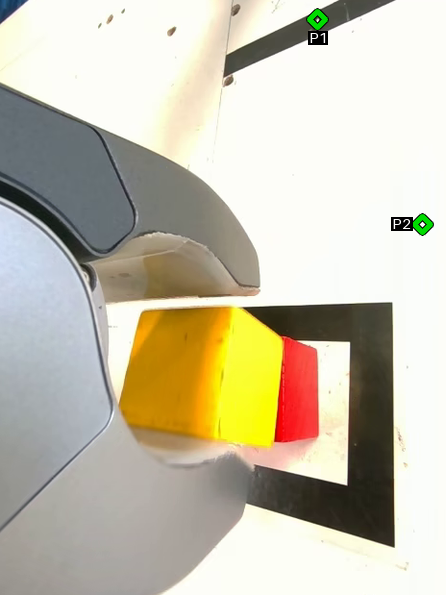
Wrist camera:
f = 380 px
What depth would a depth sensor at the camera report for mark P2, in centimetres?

17

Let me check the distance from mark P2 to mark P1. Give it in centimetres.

16

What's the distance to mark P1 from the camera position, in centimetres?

23

